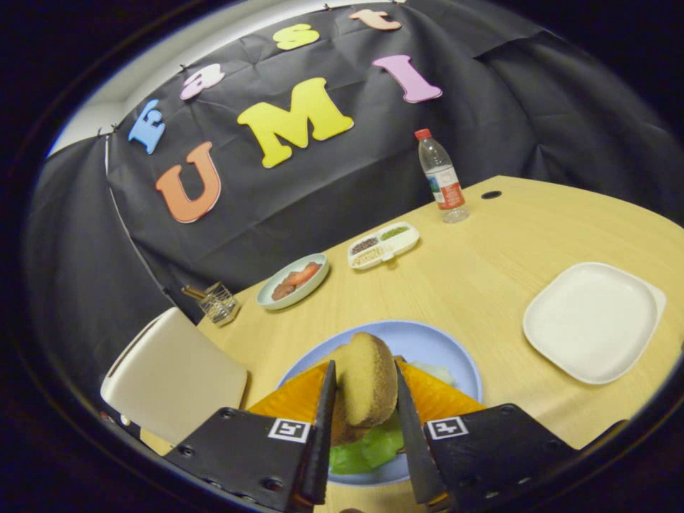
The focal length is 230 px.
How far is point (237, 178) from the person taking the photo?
741 mm

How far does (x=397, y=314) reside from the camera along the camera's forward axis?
0.941 ft

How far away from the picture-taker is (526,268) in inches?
8.47

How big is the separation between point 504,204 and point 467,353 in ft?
1.330

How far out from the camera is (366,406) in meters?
0.086

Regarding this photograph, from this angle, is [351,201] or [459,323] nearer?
[459,323]

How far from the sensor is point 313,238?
2.697 ft

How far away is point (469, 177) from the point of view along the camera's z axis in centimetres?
72.8

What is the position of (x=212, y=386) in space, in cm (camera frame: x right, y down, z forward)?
(-17.1, 18.4, 20.6)

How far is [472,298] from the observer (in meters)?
0.235

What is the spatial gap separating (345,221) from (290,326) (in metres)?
0.509

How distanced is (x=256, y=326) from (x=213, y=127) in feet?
2.805

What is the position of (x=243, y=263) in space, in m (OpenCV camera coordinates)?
(-0.389, 0.029, 0.844)

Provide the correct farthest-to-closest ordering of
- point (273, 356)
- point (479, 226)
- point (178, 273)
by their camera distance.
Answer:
point (178, 273)
point (479, 226)
point (273, 356)

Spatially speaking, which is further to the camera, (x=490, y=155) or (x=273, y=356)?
(x=490, y=155)

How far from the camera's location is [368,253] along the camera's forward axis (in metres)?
0.491

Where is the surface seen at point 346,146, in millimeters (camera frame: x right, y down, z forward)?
(5, -434, 706)

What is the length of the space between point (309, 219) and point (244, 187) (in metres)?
0.289

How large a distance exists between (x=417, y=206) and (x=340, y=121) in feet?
1.500

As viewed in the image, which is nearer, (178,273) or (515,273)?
(515,273)

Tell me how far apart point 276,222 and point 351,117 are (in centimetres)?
50.8

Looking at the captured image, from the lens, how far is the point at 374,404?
0.278 ft

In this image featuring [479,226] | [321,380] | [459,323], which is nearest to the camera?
[321,380]
